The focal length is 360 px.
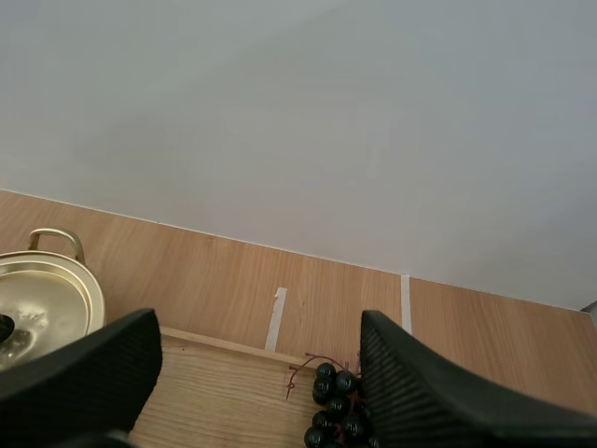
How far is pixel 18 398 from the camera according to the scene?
0.202ft

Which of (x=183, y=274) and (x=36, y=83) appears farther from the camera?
(x=183, y=274)

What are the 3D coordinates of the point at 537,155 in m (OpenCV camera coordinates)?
(0.217, -0.066, 0.328)

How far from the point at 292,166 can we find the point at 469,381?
331 millimetres

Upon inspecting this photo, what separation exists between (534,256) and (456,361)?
15.9 cm

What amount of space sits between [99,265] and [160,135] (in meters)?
0.19

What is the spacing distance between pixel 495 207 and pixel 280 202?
238 millimetres

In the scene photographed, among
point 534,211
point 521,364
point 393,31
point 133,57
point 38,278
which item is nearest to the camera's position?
point 393,31

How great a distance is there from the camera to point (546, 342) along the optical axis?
1.540 ft

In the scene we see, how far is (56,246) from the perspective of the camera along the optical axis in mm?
455

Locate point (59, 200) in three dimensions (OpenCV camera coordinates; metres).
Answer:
(-0.336, -0.038, 0.498)

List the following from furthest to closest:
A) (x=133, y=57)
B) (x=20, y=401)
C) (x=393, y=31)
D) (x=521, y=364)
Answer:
(x=521, y=364)
(x=133, y=57)
(x=393, y=31)
(x=20, y=401)

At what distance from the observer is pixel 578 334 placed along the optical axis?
48.4cm

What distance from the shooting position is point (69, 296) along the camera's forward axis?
0.35m

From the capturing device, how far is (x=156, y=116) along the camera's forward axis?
0.36 metres

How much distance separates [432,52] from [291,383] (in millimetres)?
338

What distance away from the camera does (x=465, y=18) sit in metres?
0.25

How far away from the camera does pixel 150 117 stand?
1.189 ft

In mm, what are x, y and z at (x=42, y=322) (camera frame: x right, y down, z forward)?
(-234, 86, 324)

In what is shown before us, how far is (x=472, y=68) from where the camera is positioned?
278 millimetres

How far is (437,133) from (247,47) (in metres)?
0.18

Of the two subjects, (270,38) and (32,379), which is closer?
(32,379)
